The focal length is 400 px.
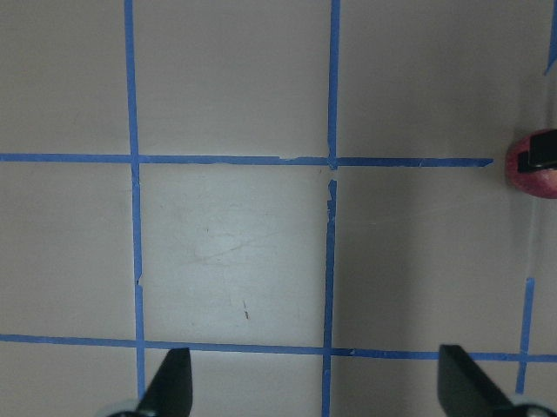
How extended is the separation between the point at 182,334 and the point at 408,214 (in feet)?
1.047

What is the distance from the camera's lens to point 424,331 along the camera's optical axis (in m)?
0.495

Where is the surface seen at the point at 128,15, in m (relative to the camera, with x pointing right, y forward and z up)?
(-0.177, 0.461, 0.222)

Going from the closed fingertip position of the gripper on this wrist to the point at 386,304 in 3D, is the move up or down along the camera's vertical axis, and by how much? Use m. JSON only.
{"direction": "down", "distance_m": 0.060}

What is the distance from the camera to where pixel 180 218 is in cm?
49.2

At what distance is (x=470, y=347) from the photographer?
0.495 metres

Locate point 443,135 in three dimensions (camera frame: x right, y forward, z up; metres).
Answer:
(0.185, 0.463, 0.083)

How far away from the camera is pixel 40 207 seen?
499 millimetres

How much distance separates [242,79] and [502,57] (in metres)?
0.293

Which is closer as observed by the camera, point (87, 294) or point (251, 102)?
point (251, 102)

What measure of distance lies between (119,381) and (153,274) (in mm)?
155

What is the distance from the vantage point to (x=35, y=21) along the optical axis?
467mm

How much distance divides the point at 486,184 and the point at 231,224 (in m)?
0.304

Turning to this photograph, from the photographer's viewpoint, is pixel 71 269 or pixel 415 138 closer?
pixel 415 138

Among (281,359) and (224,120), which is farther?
(281,359)

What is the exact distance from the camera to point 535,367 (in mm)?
494

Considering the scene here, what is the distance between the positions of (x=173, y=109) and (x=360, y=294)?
0.316 metres

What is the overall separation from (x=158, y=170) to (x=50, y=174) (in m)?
0.135

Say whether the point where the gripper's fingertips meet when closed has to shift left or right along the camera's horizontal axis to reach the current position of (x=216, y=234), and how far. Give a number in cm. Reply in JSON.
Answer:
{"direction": "left", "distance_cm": 9.3}

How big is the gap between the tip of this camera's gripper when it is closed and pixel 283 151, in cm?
33.8

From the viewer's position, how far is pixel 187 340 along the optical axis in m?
0.513

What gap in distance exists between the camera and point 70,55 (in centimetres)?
47.1

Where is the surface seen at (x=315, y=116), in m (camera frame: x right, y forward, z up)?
(0.038, 0.467, 0.106)

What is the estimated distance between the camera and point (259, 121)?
47.1 cm

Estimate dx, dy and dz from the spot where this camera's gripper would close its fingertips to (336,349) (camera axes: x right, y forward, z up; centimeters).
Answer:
(5.6, 34.4, -12.0)
